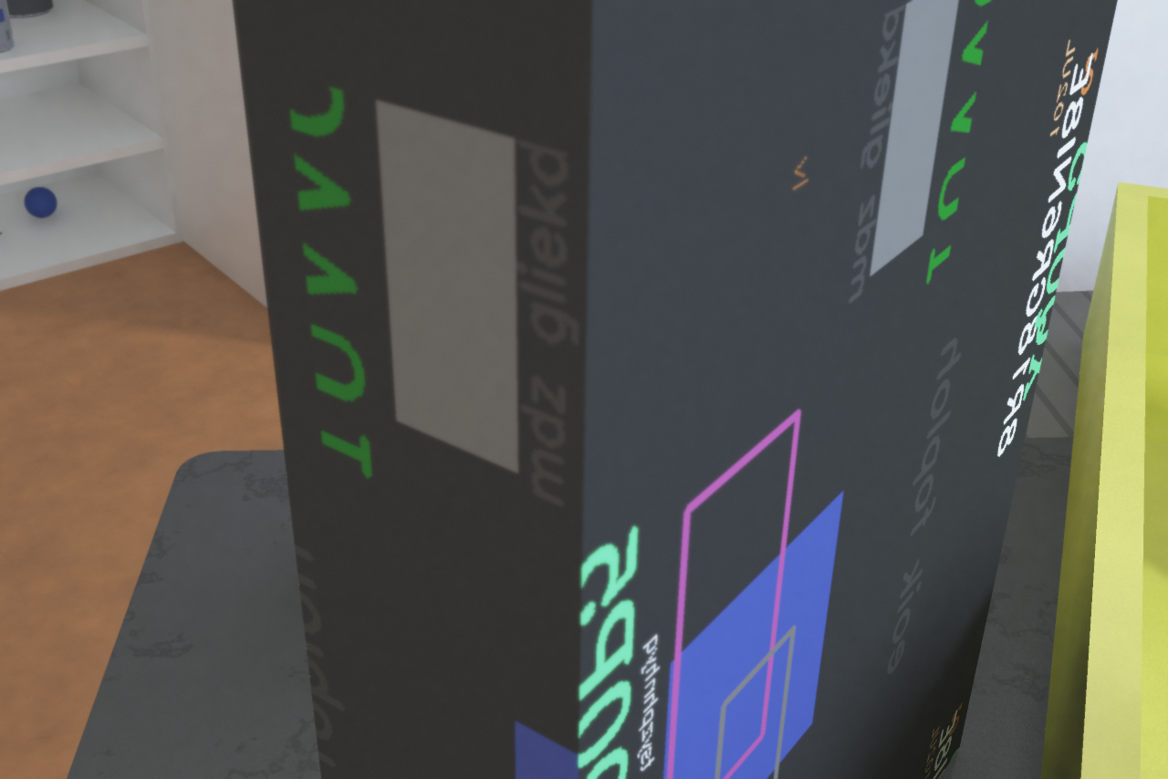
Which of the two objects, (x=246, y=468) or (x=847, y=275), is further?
(x=246, y=468)

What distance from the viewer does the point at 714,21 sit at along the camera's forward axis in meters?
0.16

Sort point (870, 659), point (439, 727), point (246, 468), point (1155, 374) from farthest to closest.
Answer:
point (1155, 374)
point (246, 468)
point (870, 659)
point (439, 727)

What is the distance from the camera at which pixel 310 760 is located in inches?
15.62

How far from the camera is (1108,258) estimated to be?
0.55 m

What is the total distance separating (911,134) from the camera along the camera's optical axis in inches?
8.64

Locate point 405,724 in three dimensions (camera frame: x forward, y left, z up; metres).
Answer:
(0.214, 0.028, -0.052)

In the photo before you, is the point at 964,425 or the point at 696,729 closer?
the point at 696,729

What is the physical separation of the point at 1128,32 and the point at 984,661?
1.677 ft

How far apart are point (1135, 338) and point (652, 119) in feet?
1.18

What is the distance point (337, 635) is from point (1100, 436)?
0.929 ft

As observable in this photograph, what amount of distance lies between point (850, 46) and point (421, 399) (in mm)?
77

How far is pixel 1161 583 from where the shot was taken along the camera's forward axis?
468 mm

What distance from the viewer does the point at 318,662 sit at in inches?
8.74

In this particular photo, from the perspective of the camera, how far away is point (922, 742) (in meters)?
0.36

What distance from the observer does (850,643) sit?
0.919ft

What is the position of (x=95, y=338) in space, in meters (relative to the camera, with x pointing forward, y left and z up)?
(1.880, 0.667, 0.069)

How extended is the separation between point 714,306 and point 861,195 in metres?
0.04

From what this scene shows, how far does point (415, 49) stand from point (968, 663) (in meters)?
0.28

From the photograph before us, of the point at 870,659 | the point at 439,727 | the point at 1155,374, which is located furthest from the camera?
the point at 1155,374

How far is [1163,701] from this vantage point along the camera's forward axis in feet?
1.37

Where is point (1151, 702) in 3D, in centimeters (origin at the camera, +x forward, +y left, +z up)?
(41.8, -17.2, -9.5)
